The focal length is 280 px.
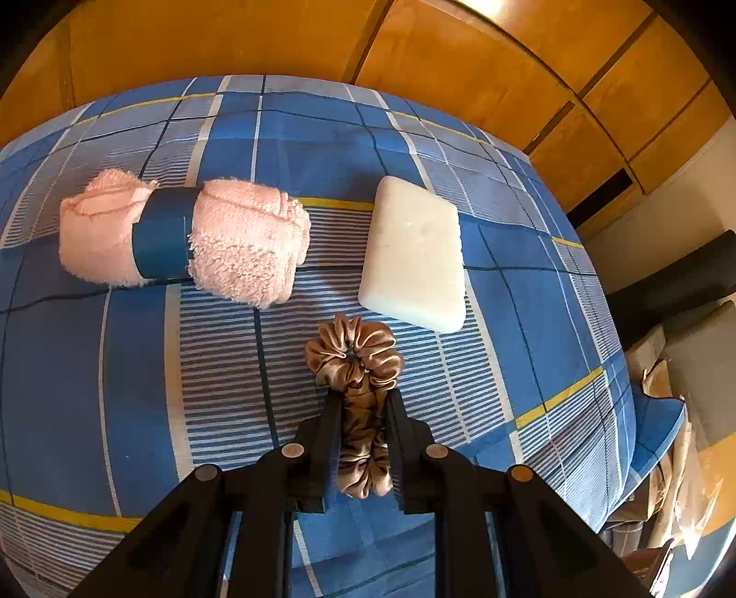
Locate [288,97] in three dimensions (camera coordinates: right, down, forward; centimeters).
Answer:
(-7.2, -21.9, 20.8)

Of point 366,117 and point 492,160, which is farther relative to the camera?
point 492,160

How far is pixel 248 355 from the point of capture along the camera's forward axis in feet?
0.409

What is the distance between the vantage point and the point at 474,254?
0.200 meters

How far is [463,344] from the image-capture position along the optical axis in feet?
0.551

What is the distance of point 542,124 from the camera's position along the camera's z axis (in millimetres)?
360

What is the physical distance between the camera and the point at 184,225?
0.108 metres

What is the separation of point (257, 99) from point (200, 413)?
0.877ft

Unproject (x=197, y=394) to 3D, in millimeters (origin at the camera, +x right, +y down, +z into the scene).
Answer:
(-75, 35, 110)

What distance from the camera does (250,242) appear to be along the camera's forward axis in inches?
4.73

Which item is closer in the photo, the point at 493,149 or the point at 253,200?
the point at 253,200

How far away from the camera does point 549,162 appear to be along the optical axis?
46.0 centimetres

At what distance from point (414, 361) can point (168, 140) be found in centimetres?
24.3

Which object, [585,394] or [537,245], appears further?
[537,245]

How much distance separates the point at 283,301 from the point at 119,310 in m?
0.091

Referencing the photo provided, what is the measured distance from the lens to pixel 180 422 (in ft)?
0.338

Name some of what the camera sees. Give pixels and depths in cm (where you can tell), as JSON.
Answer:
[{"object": "bed", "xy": [138, 349], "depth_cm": 10.3}, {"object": "white soap-like block", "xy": [414, 252], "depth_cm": 15.7}, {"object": "blue band", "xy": [184, 234]}, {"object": "brown satin scrunchie", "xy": [356, 354], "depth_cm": 11.6}]

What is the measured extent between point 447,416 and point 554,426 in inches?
4.39
